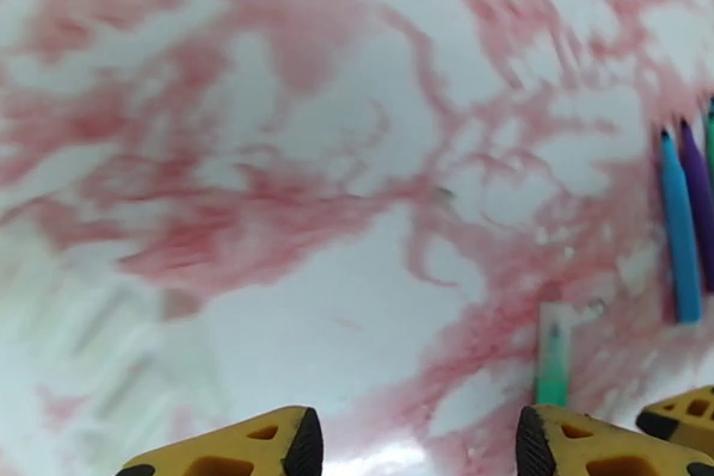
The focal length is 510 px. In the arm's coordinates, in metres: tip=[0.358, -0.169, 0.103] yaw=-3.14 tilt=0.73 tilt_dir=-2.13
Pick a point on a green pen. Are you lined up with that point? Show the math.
Green pen: at (551, 363)
Going straight down, the gripper lands at: (310, 340)
Offset right in the image ≈ 0.116 m
Offset up in the image ≈ -0.022 m
Image right, in the arm's axes = (cos(yaw), sin(yaw)) = (cos(-3.14), sin(-3.14)) = (-1.000, -0.002)
Image up, in the arm's axes = (-sin(yaw), cos(yaw)) = (0.002, -1.000)
Move = offset right · image right + offset up · image up = 0.116 · (-1.000, -0.002) + (-0.022) · (0.002, -1.000) = (-0.116, 0.022) m
Target = tip + move = (0.358, -0.169) + (-0.116, 0.022) = (0.242, -0.147) m
Distance to move = √((-0.116)² + 0.022²) = 0.118 m
Lined up (within 0.02 m)? 0.118 ≥ 0.02, so no
